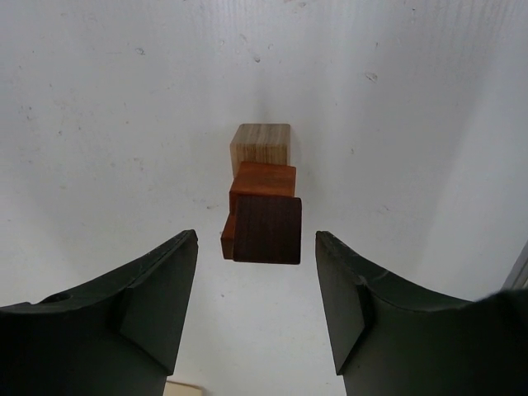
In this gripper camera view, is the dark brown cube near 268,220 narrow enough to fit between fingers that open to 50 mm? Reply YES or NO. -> YES
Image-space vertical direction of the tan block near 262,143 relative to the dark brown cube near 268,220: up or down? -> up
